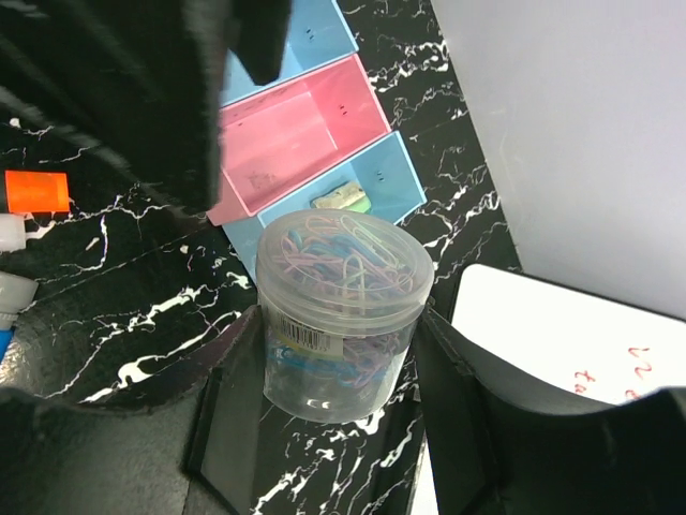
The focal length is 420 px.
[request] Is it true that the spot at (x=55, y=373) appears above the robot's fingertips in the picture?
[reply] no
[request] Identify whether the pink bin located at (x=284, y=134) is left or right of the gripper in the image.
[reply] left
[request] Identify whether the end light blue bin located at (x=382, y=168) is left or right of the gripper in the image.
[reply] right
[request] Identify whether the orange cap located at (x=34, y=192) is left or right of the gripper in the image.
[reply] left
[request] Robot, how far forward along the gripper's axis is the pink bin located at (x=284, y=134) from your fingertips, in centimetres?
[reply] 26.8
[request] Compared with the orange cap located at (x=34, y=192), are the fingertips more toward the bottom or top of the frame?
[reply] bottom
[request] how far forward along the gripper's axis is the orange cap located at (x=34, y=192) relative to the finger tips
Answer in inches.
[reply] 5.0
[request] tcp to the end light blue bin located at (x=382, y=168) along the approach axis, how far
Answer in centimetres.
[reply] 25.9
